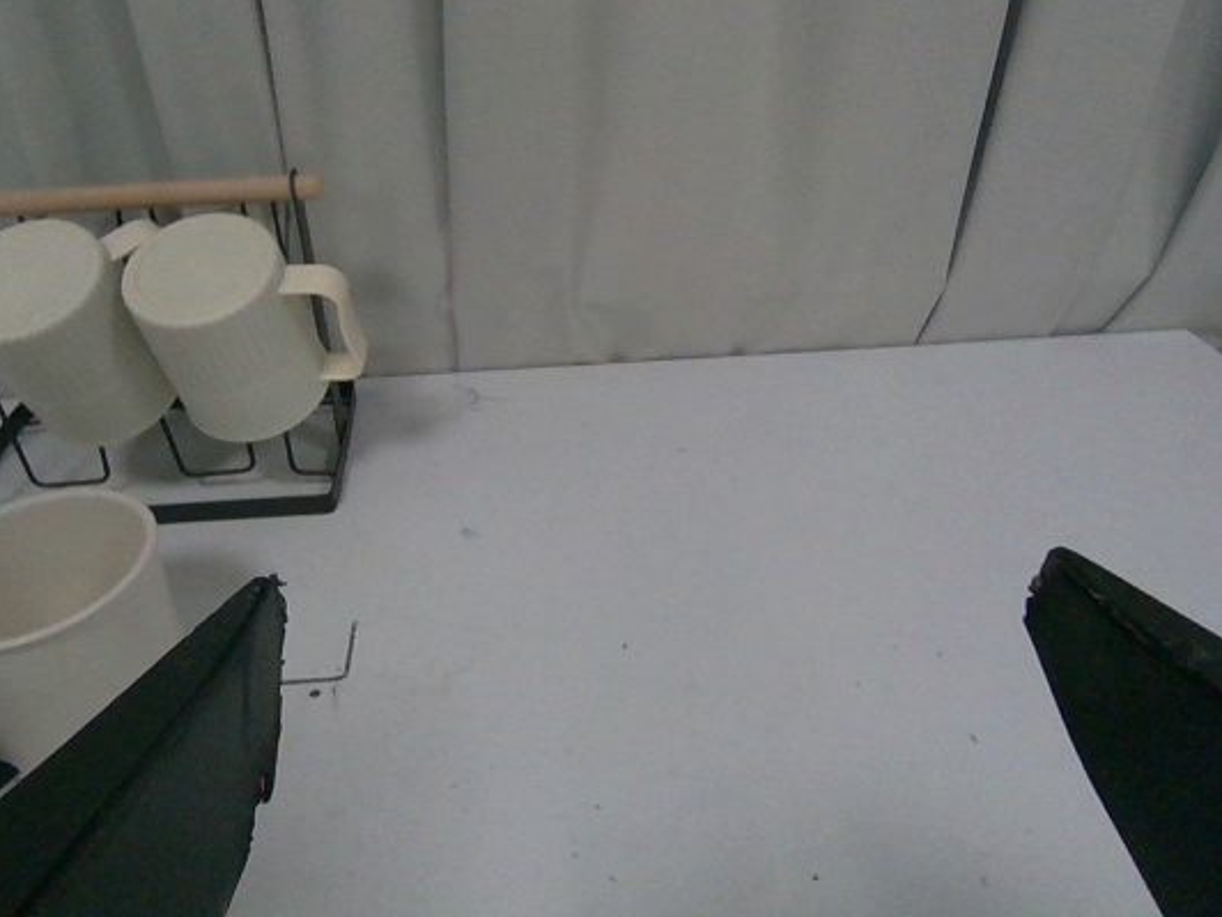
From this photo, how wide is the cup at pixel (x=214, y=297) (mm)? Digits only. 95
Depth reading at the cup at pixel (x=214, y=297) (mm)? Digits only. 426
